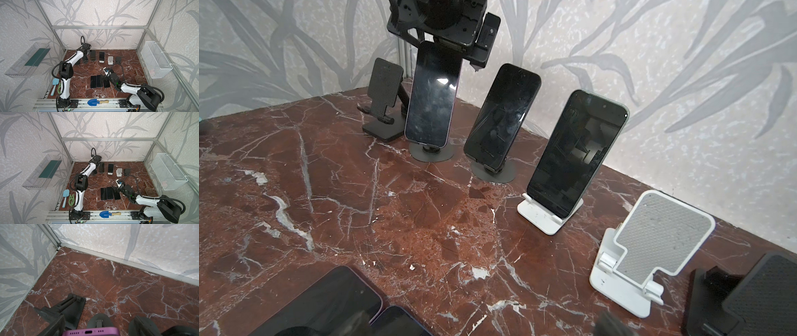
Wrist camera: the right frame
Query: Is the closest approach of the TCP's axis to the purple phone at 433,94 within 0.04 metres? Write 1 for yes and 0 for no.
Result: 0
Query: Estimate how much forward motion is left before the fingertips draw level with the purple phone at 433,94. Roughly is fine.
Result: 0.33 metres
